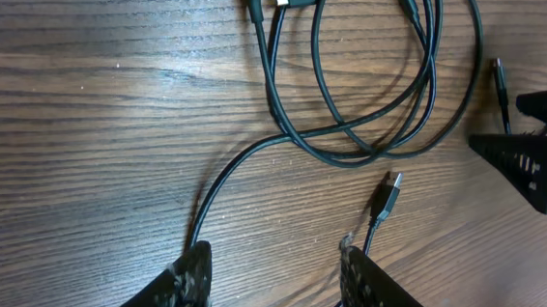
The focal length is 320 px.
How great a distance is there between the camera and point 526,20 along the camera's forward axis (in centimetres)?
28.1

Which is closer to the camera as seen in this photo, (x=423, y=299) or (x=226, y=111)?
(x=226, y=111)

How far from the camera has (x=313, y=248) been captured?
241 mm

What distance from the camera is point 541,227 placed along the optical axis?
1.318ft

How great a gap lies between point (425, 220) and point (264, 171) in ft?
0.592

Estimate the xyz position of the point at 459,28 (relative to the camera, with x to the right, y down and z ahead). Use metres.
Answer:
(0.151, -0.101, 0.247)

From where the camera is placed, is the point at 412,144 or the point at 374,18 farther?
the point at 412,144

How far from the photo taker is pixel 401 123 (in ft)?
0.810

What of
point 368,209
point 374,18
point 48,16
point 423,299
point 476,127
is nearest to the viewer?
point 48,16

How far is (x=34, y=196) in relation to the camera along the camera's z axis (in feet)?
0.510

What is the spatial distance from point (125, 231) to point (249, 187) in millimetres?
76

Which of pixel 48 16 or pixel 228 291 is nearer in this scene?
pixel 48 16

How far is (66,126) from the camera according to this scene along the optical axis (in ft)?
0.503

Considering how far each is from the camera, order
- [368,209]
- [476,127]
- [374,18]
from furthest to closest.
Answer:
1. [476,127]
2. [368,209]
3. [374,18]

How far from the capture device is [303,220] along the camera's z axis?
0.756 feet

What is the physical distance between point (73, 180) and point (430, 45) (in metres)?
0.248

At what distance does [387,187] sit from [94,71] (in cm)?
21.2

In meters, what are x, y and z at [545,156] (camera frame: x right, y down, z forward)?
(0.196, 0.003, 0.219)

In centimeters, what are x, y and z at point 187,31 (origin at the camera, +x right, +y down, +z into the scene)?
(-4.5, -6.4, 16.4)

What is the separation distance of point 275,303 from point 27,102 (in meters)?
0.203

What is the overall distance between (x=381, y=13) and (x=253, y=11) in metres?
0.097

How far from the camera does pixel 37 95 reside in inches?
5.71

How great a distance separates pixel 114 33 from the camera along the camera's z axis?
0.497 ft
